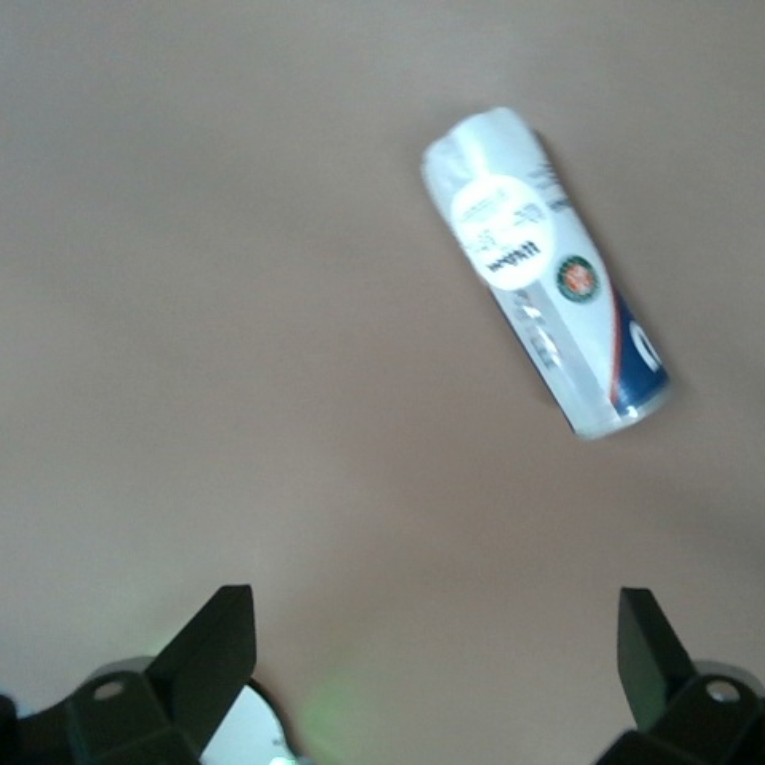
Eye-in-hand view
Q: What horizontal-and-vertical displacement aligns the gripper with the can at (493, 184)? Tell me briefly.
A: It needs 2.1cm to the right and 16.8cm up.
Q: How far does the hand have to reach forward to get level with the can? Tell me briefly.
A: Roughly 22.6cm.
